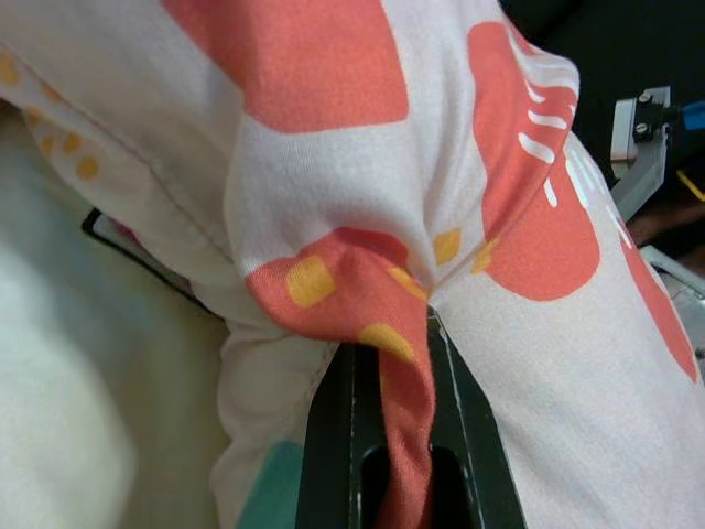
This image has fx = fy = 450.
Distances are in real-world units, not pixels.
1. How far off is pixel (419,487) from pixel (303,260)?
Around 37mm.
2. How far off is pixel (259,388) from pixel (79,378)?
Around 75mm.
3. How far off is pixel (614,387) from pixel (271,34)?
Around 111mm.
